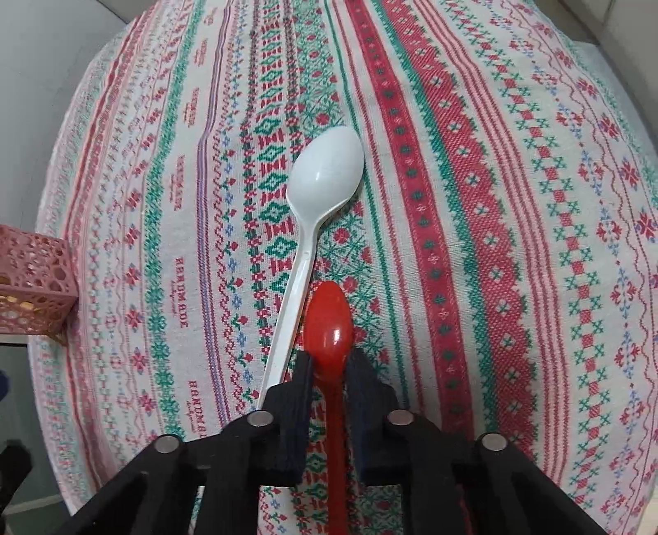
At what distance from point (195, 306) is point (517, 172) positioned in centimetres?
17.4

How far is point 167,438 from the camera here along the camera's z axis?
0.063 metres

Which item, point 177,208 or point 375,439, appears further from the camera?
point 177,208

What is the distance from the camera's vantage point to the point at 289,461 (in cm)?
6.3

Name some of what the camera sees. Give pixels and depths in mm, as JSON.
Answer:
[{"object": "patterned tablecloth", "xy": [493, 206], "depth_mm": 106}, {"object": "white spoon", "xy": [325, 173], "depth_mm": 121}, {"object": "red spoon", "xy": [331, 325], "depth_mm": 115}]

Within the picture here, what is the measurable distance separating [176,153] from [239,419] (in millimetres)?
170

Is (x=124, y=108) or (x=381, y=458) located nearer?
(x=381, y=458)

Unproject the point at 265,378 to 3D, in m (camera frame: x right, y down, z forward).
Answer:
(-0.031, 0.050, 0.126)

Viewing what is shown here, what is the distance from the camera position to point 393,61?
4.86 inches

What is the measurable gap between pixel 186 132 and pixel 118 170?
0.084m

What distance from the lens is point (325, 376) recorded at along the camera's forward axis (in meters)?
0.112

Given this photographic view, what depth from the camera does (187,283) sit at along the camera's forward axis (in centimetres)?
14.5

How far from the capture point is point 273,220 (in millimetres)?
135

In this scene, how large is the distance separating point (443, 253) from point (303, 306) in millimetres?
65

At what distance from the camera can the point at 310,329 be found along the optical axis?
117 mm

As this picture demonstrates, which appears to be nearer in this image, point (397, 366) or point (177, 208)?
point (397, 366)

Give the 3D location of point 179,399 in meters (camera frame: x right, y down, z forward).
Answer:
(-0.089, 0.075, 0.140)

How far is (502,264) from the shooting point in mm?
103
